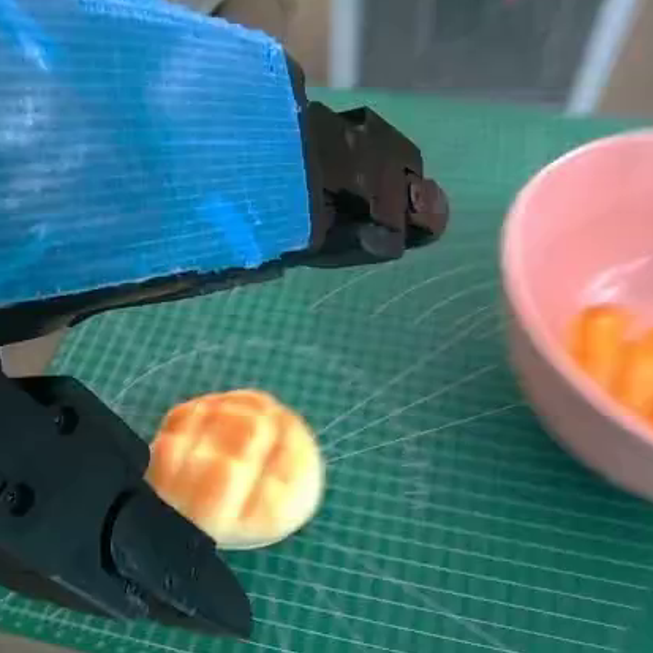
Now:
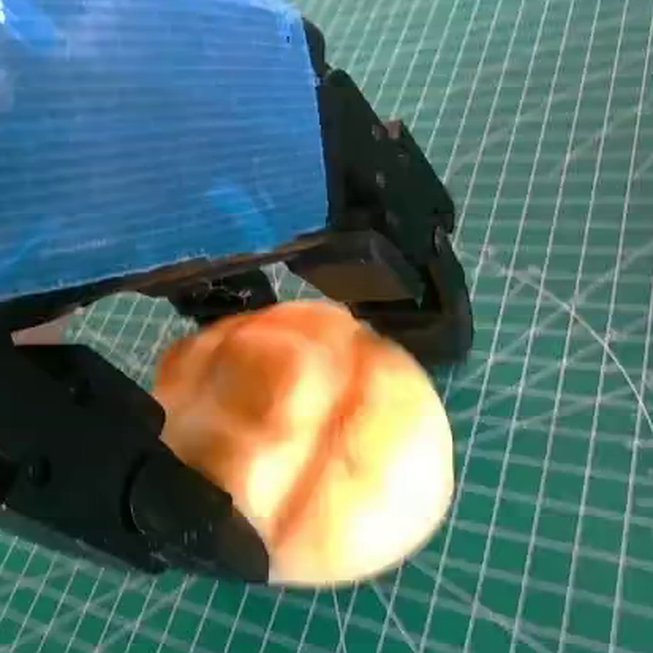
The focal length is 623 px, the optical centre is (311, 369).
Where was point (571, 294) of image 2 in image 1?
[378, 387]
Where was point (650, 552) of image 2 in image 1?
[409, 515]
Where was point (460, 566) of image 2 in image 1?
[322, 524]
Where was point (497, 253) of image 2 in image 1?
[340, 359]
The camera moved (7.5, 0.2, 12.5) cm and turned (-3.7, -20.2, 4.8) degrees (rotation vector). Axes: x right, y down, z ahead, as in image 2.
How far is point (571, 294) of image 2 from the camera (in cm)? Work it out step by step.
In image 1: (378, 387)
Lens distortion: small
With the camera's turn undone = (378, 387) rotated by (3.7, 20.2, -4.8) degrees = (619, 330)
Disparity in x = 619 - 571 = 48 px
Pixels from centre = 619 - 311 = 308 px
Depth = (focal length * move right - pixels from centre * move ahead) / disparity = (623 * 7.5 - 308 * 12.5) / 48 = (4672.5 - 3850) / 48 = 822.5 / 48 = 17.1 cm
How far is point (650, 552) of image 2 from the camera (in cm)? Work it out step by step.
In image 1: (409, 515)
Lens distortion: small
With the camera's turn undone = (409, 515) rotated by (3.7, 20.2, -4.8) degrees = (667, 470)
Disparity in y = 470 - 552 = -82 px
Pixels from centre = 470 - 369 = 101 px
Depth = (focal length * move down - pixels from centre * move ahead) / disparity = (623 * 0.2 - 101 * 12.5) / (-82) = (124.6 - 1262.5) / (-82) = -1137.9 / (-82) = 13.9 cm
